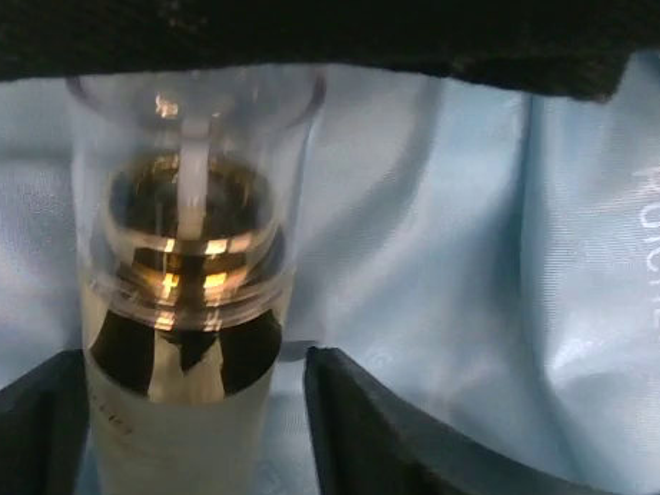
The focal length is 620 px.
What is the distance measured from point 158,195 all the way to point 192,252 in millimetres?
11

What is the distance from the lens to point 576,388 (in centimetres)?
13.4

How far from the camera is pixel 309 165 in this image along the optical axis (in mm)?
120

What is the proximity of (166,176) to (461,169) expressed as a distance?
0.195 ft

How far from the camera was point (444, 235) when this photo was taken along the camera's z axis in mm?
131

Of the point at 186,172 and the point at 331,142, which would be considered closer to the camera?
the point at 186,172

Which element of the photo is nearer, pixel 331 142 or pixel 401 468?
pixel 401 468

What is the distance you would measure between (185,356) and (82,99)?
0.05m

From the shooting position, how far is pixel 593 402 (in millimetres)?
134

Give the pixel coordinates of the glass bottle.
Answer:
(191, 266)

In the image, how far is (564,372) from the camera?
0.13 metres

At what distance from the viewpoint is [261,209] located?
10.0cm

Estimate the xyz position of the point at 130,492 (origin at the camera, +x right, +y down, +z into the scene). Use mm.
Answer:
(-42, 52, 125)

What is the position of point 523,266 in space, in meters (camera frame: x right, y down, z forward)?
(0.039, 0.004, 0.133)

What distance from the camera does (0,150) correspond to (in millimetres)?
100

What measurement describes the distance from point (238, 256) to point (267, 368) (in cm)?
2.8

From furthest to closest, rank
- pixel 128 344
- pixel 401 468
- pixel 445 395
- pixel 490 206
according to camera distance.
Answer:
1. pixel 445 395
2. pixel 490 206
3. pixel 128 344
4. pixel 401 468

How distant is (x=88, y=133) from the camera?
0.09m
